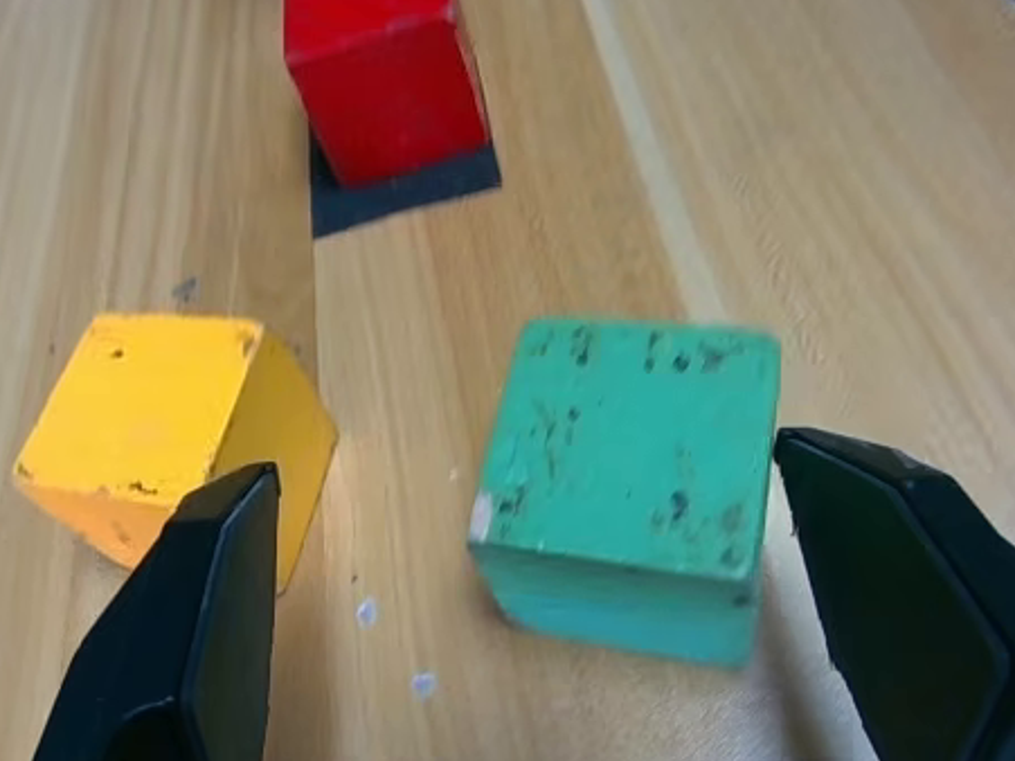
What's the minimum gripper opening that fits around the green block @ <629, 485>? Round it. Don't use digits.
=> Four centimetres.
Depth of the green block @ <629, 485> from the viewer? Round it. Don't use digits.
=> Twelve centimetres.
